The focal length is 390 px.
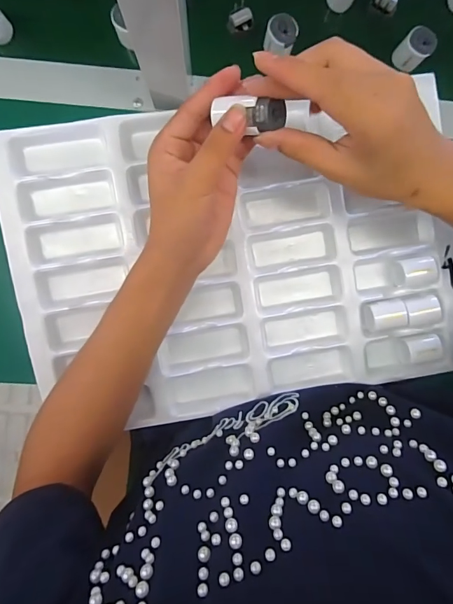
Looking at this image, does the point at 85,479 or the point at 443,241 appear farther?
the point at 443,241

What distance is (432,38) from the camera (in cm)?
37.8

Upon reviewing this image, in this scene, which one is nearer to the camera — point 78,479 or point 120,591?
point 120,591

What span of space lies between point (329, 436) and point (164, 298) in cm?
18.0

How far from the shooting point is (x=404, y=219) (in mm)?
431

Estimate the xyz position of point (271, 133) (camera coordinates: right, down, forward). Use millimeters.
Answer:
(33, -123, 278)

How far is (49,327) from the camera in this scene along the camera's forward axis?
1.329 feet

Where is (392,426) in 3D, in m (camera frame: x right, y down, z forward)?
(0.143, 0.107, 0.342)

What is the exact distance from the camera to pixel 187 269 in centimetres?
32.8

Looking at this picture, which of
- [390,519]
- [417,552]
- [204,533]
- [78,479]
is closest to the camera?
[417,552]

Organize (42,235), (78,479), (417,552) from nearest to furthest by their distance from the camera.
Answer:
1. (417,552)
2. (78,479)
3. (42,235)

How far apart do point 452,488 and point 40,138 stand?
46.0 cm

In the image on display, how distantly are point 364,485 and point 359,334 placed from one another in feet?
0.608

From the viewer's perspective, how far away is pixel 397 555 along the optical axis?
0.706 feet

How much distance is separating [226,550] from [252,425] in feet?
0.402

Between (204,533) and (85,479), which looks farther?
(85,479)

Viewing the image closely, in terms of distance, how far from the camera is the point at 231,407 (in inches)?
16.37

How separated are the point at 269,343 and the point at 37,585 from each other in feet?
0.886

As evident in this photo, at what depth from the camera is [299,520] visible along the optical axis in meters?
0.255

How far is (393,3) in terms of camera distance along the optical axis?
389mm

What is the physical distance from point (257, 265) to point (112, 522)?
275mm

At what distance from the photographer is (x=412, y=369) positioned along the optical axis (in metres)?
0.437

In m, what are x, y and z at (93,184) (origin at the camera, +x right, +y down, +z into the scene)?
(-0.137, -0.123, 0.404)
